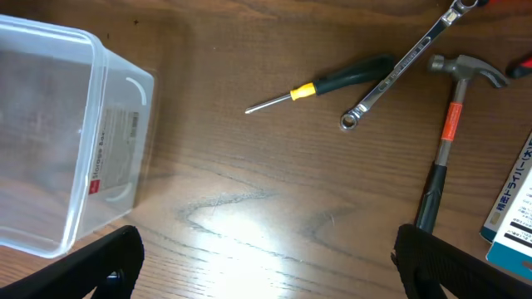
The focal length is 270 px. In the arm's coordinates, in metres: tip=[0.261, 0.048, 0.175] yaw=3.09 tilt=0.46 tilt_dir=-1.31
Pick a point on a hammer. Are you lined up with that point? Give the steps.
Hammer: at (449, 133)
Where the gripper would land: (291, 183)
Gap right in the image ≈ 0.145 m
Gap up in the image ≈ 0.051 m
Image right, in the arm's axes = (cos(yaw), sin(yaw)) = (cos(3.09), sin(3.09)) = (-0.999, 0.052)
Image up, in the arm's axes = (-sin(yaw), cos(yaw)) = (-0.052, -0.999)
Move = gap right × image right + gap up × image up = 0.145 × (-0.999, 0.052) + 0.051 × (-0.052, -0.999) = (-0.148, -0.043) m
Goal = tip + move = (0.261, 0.048) + (-0.148, -0.043) = (0.113, 0.005) m
Length of the move = √((-0.148)² + (-0.043)²) = 0.154 m
Lined up (within 0.02 m)? 0.154 ≥ 0.02, so no
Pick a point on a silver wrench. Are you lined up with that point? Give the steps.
Silver wrench: at (399, 63)
Where the gripper would land: (291, 183)
Gap right in the image ≈ 0.102 m
Gap up in the image ≈ 0.117 m
Image right, in the arm's axes = (cos(yaw), sin(yaw)) = (cos(3.09), sin(3.09)) = (-0.999, 0.052)
Image up, in the arm's axes = (-sin(yaw), cos(yaw)) = (-0.052, -0.999)
Move = gap right × image right + gap up × image up = 0.102 × (-0.999, 0.052) + 0.117 × (-0.052, -0.999) = (-0.108, -0.112) m
Goal = tip + move = (0.261, 0.048) + (-0.108, -0.112) = (0.153, -0.064) m
Length of the move = √((-0.108)² + (-0.112)²) = 0.156 m
Lined up (within 0.02 m)? 0.156 ≥ 0.02, so no
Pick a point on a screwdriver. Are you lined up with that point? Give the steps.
Screwdriver: at (332, 83)
Where the gripper would land: (291, 183)
Gap right in the image ≈ 0.040 m
Gap up in the image ≈ 0.098 m
Image right, in the arm's axes = (cos(yaw), sin(yaw)) = (cos(3.09), sin(3.09)) = (-0.999, 0.052)
Image up, in the arm's axes = (-sin(yaw), cos(yaw)) = (-0.052, -0.999)
Move = gap right × image right + gap up × image up = 0.040 × (-0.999, 0.052) + 0.098 × (-0.052, -0.999) = (-0.045, -0.096) m
Goal = tip + move = (0.261, 0.048) + (-0.045, -0.096) = (0.216, -0.048) m
Length of the move = √((-0.045)² + (-0.096)²) = 0.106 m
Lined up (within 0.02 m)? 0.106 ≥ 0.02, so no
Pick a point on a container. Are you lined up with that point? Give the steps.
Container: at (50, 141)
Where the gripper would land: (291, 183)
Gap right in the image ≈ -0.294 m
Gap up in the image ≈ 0.044 m
Image right, in the arm's axes = (cos(yaw), sin(yaw)) = (cos(3.09), sin(3.09)) = (-0.999, 0.052)
Image up, in the arm's axes = (-sin(yaw), cos(yaw)) = (-0.052, -0.999)
Move = gap right × image right + gap up × image up = -0.294 × (-0.999, 0.052) + 0.044 × (-0.052, -0.999) = (0.291, -0.059) m
Goal = tip + move = (0.261, 0.048) + (0.291, -0.059) = (0.552, -0.011) m
Length of the move = √(0.291² + (-0.059)²) = 0.297 m
Lined up (within 0.02 m)? 0.297 ≥ 0.02, so no
